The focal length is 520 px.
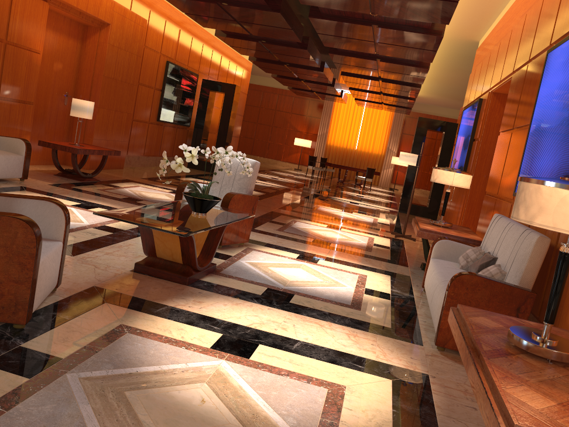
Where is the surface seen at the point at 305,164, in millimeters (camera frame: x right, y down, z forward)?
(1024, -2399, 25508)

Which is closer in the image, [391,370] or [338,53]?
[391,370]

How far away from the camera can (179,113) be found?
13475mm

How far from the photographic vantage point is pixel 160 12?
1144 centimetres

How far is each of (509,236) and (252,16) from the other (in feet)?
21.6

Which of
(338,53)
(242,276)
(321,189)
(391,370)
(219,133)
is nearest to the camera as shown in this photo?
(391,370)

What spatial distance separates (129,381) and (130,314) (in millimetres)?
842

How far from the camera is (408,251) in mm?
7623

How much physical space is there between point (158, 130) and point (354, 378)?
35.1ft

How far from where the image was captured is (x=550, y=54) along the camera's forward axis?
4902 mm

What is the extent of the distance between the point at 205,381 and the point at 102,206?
446 centimetres

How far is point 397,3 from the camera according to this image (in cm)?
671

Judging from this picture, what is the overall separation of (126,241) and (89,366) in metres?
2.64

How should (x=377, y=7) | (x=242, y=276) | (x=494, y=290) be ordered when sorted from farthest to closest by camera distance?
1. (x=377, y=7)
2. (x=242, y=276)
3. (x=494, y=290)

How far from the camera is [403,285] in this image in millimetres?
5429

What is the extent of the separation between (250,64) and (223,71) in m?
2.91

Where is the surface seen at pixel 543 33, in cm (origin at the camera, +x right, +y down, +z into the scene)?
(280, -194, 555)

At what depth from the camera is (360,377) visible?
9.81ft

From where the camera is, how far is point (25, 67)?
7764 mm

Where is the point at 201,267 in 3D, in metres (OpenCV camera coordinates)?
(-0.68, 0.44, 4.26)

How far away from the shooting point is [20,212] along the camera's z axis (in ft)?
10.5

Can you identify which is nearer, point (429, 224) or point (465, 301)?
point (465, 301)

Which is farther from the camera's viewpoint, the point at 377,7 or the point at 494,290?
the point at 377,7
